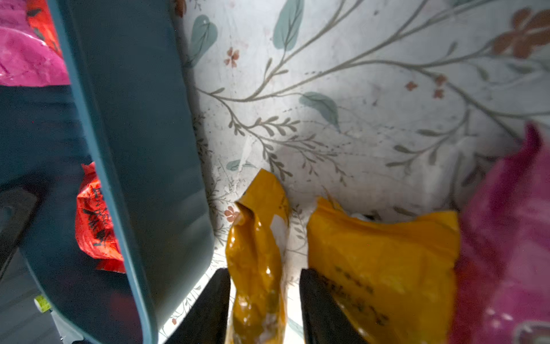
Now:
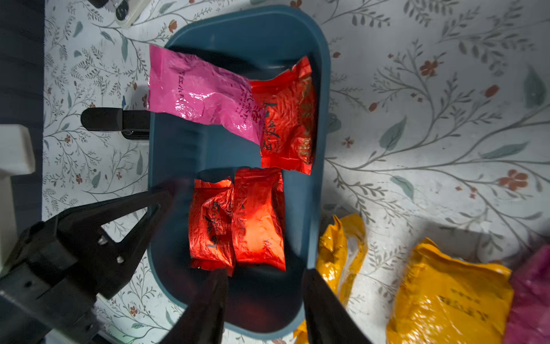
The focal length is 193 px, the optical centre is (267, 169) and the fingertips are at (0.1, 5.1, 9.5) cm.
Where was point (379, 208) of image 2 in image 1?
[294, 153]
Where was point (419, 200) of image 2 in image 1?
[348, 125]
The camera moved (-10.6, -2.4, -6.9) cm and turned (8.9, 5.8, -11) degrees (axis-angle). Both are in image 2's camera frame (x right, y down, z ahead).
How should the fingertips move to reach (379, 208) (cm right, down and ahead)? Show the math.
Match in image 1: (294, 153)
Lens distortion: small
Corrected for the turn = (294, 153) rotated by (-8.9, -5.8, 11) degrees = (274, 186)
Shift in x = 274 - 379 = -105 px
Pixels from centre = 274 - 267 = 7 px
Depth = (focal length * move right - pixels from centre * move ahead) / shift = (193 * (-10.6) - 7 * (-6.9)) / (-105) = (-2045.8 - (-48.3)) / (-105) = -1997.5 / (-105) = 19.0 cm
Right of the camera ≈ 11.1 cm
Down from the camera ≈ 3.6 cm
From the fingertips = (right, down, depth) - fingertips = (11.1, 3.6, 19.0) - (0.1, 5.1, 9.5) = (11.0, -1.5, 9.5) cm
Between the fingers? no
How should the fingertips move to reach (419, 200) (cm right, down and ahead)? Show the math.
Match in image 1: (348, 125)
Lens distortion: small
Corrected for the turn = (348, 125) rotated by (-8.9, -5.8, 11) degrees = (329, 170)
Shift in x = 329 - 419 = -90 px
Pixels from centre = 329 - 267 = 62 px
Depth = (focal length * move right - pixels from centre * move ahead) / shift = (193 * (-10.6) - 62 * (-6.9)) / (-90) = (-2045.8 - (-427.8)) / (-90) = -1618 / (-90) = 18.0 cm
Right of the camera ≈ 14.3 cm
Down from the camera ≈ 2.8 cm
From the fingertips = (right, down, depth) - fingertips = (14.3, 2.8, 18.0) - (0.1, 5.1, 9.5) = (14.2, -2.3, 8.5) cm
Between the fingers? no
